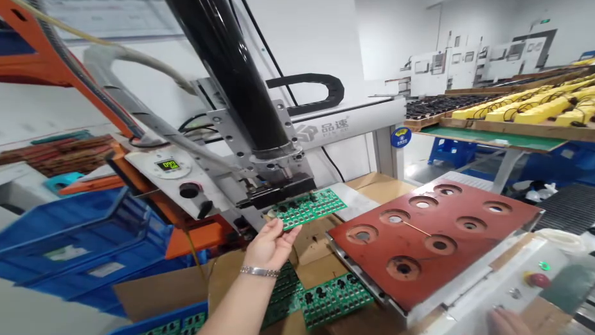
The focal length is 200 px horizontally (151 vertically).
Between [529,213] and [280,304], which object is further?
[280,304]

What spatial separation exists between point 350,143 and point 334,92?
0.937ft

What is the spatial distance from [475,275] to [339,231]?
0.249 metres

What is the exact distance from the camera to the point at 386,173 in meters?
0.696

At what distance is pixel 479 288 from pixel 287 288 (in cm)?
43.3

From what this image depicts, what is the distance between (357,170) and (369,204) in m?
0.297

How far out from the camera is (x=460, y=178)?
1.266m

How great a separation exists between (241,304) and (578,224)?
97.7cm

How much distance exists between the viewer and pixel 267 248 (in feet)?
1.045

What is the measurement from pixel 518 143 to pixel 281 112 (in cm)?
103.9

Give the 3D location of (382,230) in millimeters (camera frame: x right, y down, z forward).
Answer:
(154, 152, 331)

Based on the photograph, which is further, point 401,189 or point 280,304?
point 401,189

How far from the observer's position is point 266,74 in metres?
0.557

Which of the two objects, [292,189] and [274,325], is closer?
[292,189]

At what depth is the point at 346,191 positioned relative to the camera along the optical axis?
25.18 inches

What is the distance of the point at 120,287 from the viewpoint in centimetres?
90.5

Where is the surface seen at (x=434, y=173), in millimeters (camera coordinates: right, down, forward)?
(1454, 72, 1895)

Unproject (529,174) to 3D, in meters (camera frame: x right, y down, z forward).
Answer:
(1.947, 0.057, 1.316)

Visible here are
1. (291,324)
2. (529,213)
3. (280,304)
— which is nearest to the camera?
(529,213)

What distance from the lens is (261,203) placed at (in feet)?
1.140

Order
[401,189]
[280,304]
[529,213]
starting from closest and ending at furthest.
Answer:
[529,213] < [280,304] < [401,189]

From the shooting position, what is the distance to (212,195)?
46.7 cm

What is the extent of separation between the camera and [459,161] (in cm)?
181.8
